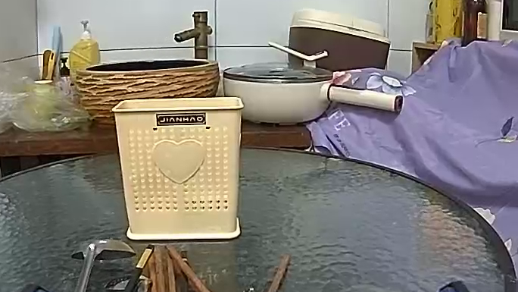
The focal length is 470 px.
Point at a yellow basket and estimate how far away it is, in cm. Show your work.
Pixel: (176, 145)
Endpoints: (122, 171), (238, 168)
Size in the image = sqrt((238 - 122)^2 + (171 - 168)^2) = 116 px
Actual size: about 13.3 cm
Distance = focal length * actual size / size in the image = 470 * 13.3 / 116 = 53.9 cm
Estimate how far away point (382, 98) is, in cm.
104.2
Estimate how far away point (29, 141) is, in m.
1.051
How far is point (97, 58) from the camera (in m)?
1.426
